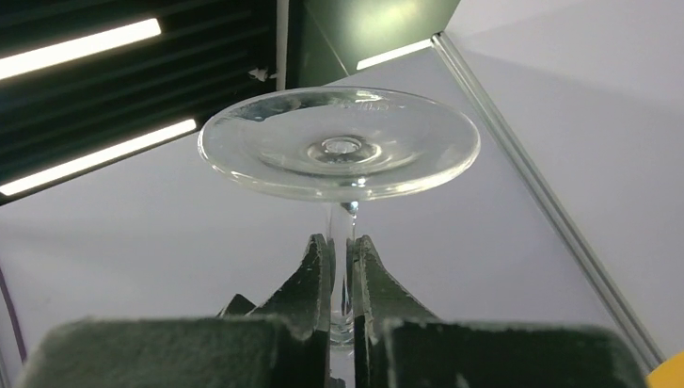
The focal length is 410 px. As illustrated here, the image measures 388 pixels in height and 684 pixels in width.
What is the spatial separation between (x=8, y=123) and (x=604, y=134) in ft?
7.915

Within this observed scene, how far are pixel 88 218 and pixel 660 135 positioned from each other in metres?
0.951

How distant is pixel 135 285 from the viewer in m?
0.699

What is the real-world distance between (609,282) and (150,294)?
0.866 m

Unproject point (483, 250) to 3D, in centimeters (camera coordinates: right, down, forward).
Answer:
(28.3, 11.2, 80.8)

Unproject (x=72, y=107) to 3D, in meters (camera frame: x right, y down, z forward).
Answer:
(-1.360, -0.435, 2.067)

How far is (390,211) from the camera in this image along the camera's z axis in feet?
2.651

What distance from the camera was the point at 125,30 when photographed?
1832 millimetres

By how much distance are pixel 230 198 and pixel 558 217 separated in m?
0.660

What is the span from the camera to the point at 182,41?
2080 mm

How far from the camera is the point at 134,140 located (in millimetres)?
2529

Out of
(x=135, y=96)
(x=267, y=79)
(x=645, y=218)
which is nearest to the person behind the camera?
(x=645, y=218)

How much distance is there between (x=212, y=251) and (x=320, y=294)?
0.687 meters

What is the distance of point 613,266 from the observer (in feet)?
2.550

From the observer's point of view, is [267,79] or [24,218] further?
[267,79]

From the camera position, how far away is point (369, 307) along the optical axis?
8.2 cm

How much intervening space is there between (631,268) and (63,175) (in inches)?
108.62

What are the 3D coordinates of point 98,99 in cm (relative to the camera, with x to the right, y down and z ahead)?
(-125.2, -48.6, 210.2)

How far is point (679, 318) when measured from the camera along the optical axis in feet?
2.282

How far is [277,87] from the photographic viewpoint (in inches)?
106.70

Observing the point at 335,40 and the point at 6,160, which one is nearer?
the point at 335,40

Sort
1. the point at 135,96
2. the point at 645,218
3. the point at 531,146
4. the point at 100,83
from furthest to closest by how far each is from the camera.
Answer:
the point at 135,96, the point at 100,83, the point at 531,146, the point at 645,218

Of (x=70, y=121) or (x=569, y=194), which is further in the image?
(x=70, y=121)
